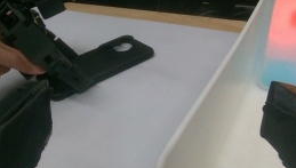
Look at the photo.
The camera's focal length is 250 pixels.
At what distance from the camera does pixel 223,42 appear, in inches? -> Somewhere near 15 in.
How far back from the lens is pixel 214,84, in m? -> It's roughly 0.15 m from the lens.
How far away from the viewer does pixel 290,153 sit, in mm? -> It's about 86 mm away.
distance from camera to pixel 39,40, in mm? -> It's roughly 261 mm from the lens.
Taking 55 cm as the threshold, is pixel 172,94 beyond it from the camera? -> No.
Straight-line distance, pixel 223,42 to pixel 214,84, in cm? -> roughly 25 cm
